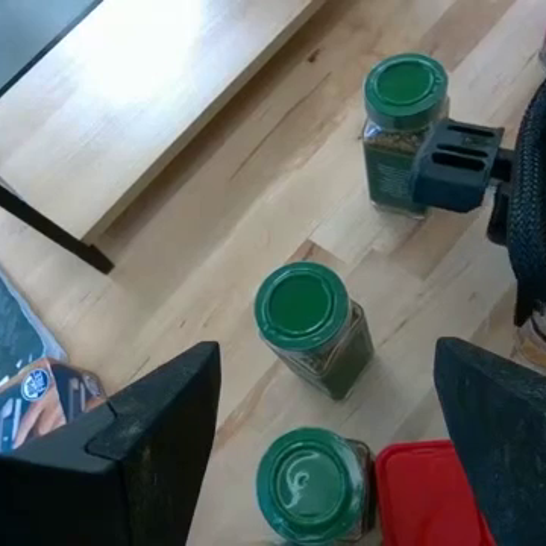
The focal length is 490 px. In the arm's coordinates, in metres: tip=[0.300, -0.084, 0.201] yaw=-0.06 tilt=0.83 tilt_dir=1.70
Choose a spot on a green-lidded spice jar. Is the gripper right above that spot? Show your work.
Green-lidded spice jar: at (311, 320)
Spot straight below the gripper: (360, 442)
Offset right in the picture ≈ -0.017 m
Offset up in the picture ≈ 0.050 m
Picture right, in the arm's axes = (cos(yaw), sin(yaw)) = (cos(-0.06), sin(-0.06)) = (0.998, -0.060)
Picture up, in the arm's axes = (-sin(yaw), cos(yaw)) = (0.060, 0.998)
Move = offset right · picture right + offset up · picture up = -0.017 · (0.998, -0.060) + 0.050 · (0.060, 0.998) = (-0.014, 0.051) m
Target = tip + move = (0.300, -0.084) + (-0.014, 0.051) = (0.286, -0.033) m
Distance to move = √((-0.014)² + 0.051²) = 0.053 m
Lined up (within 0.02 m)? 0.053 ≥ 0.02, so no
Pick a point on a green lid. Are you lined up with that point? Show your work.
Green lid: at (311, 475)
Spot straight below the gripper: (360, 442)
Offset right in the picture ≈ -0.019 m
Offset up in the picture ≈ -0.015 m
Picture right, in the arm's axes = (cos(yaw), sin(yaw)) = (cos(-0.06), sin(-0.06)) = (0.998, -0.060)
Picture up, in the arm's axes = (-sin(yaw), cos(yaw)) = (0.060, 0.998)
Move = offset right · picture right + offset up · picture up = -0.019 · (0.998, -0.060) + (-0.015) · (0.060, 0.998) = (-0.020, -0.014) m
Target = tip + move = (0.300, -0.084) + (-0.020, -0.014) = (0.280, -0.098) m
Distance to move = √((-0.020)² + (-0.014)²) = 0.024 m
Lined up (within 0.02 m)? 0.024 ≥ 0.02, so no
